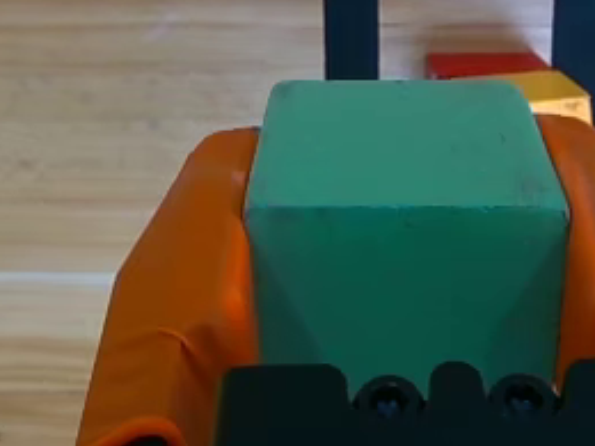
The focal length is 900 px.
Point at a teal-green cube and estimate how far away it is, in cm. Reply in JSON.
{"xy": [410, 264], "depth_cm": 11.5}
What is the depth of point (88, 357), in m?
0.36
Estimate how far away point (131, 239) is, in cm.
34.6
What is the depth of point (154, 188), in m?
0.34
